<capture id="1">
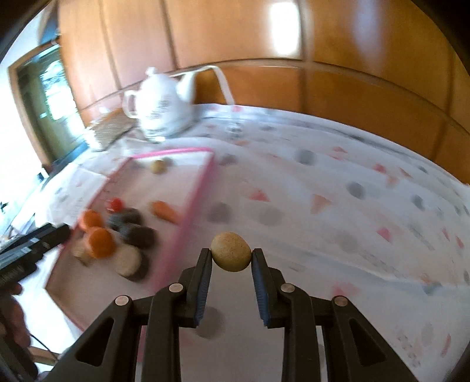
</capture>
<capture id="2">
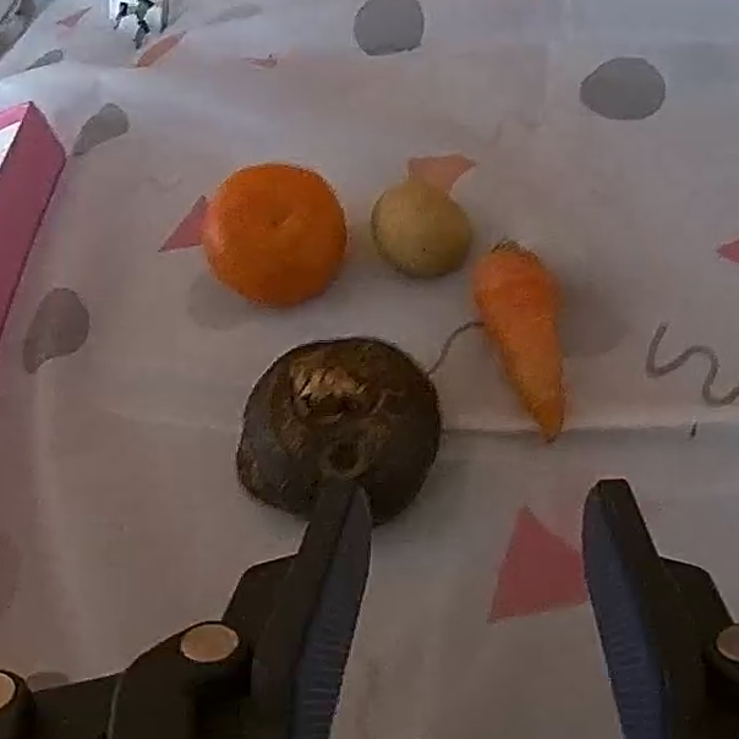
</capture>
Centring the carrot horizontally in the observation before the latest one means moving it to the right.
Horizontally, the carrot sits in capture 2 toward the right.
